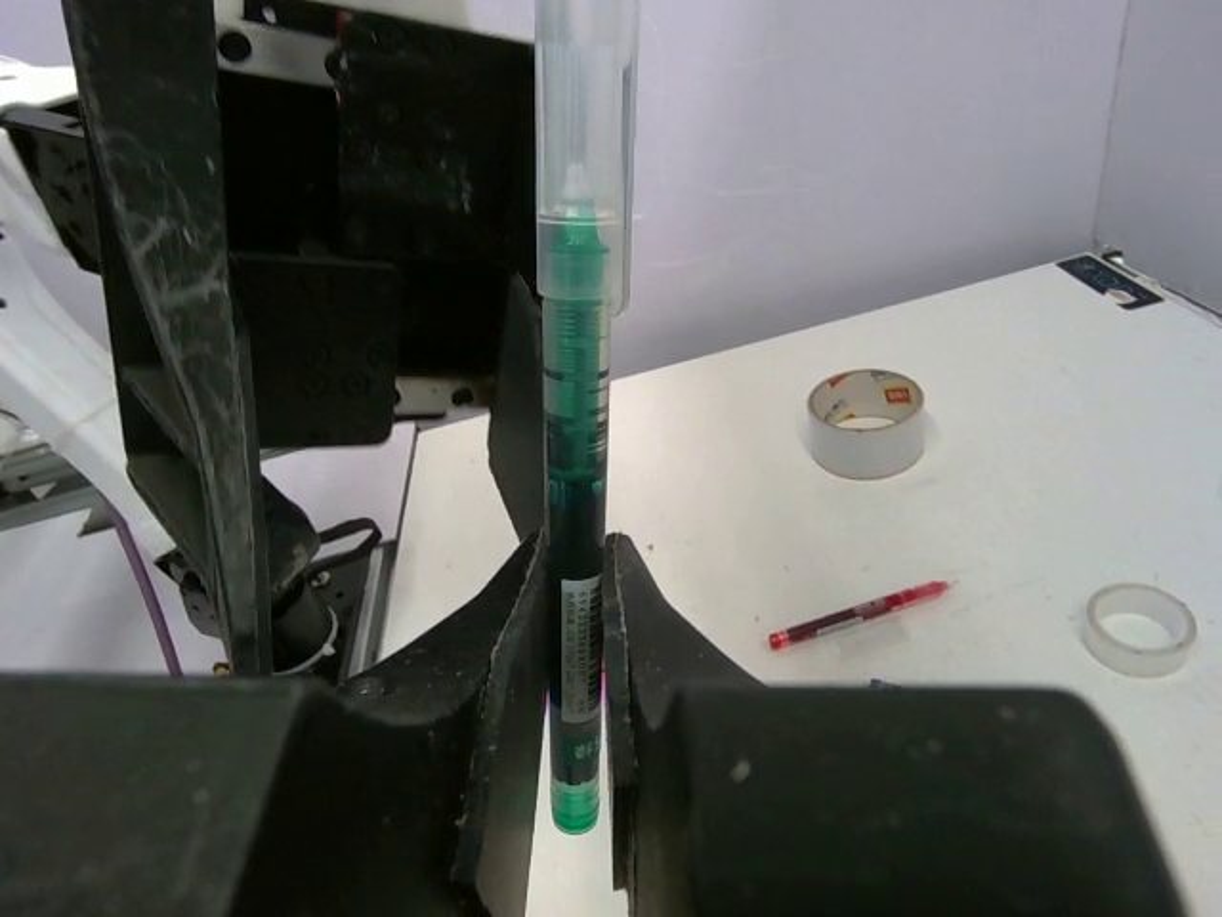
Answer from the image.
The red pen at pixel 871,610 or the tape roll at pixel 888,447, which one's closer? The red pen
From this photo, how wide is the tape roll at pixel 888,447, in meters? ~0.079 meters
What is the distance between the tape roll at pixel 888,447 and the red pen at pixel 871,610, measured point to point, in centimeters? ~13.6 centimeters
